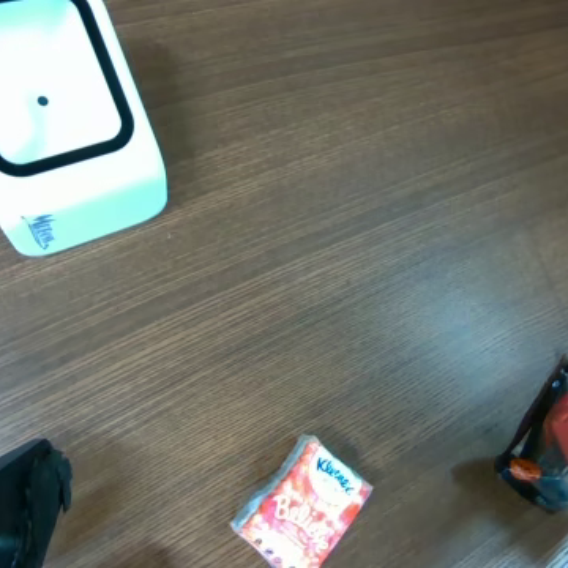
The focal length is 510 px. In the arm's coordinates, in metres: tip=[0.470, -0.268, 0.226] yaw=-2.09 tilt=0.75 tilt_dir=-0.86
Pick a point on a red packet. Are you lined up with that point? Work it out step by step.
Red packet: pixel (295, 518)
Spot straight below the gripper: (202, 427)
Error right in the picture ≈ 0.052 m
Error up in the picture ≈ -0.049 m
Picture right, in the arm's axes = (cos(yaw), sin(yaw)) = (cos(-2.09), sin(-2.09)) = (-0.496, -0.868)
Picture up, in the arm's axes = (-sin(yaw), cos(yaw)) = (0.868, -0.496)
Move = error right × picture right + error up × picture up = 0.052 × (-0.496, -0.868) + (-0.049) × (0.868, -0.496) = (-0.068, -0.021) m
Target = tip + move = (0.470, -0.268) + (-0.068, -0.021) = (0.402, -0.289) m
Distance to move = √((-0.068)² + (-0.021)²) = 0.071 m
Lined up (within 0.02 m)? 0.071 ≥ 0.02, so no
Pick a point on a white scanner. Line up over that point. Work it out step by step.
White scanner: pixel (22, 60)
Spot straight below the gripper: (202, 427)
Error right in the picture ≈ -0.104 m
Error up in the picture ≈ 0.174 m
Picture right, in the arm's axes = (cos(yaw), sin(yaw)) = (cos(-2.09), sin(-2.09)) = (-0.496, -0.868)
Picture up, in the arm's axes = (-sin(yaw), cos(yaw)) = (0.868, -0.496)
Move = error right × picture right + error up × picture up = -0.104 × (-0.496, -0.868) + 0.174 × (0.868, -0.496) = (0.203, 0.004) m
Target = tip + move = (0.470, -0.268) + (0.203, 0.004) = (0.673, -0.264) m
Distance to move = √(0.203² + 0.004²) = 0.203 m
Lined up before moving (within 0.02 m)? 0.203 ≥ 0.02, so no
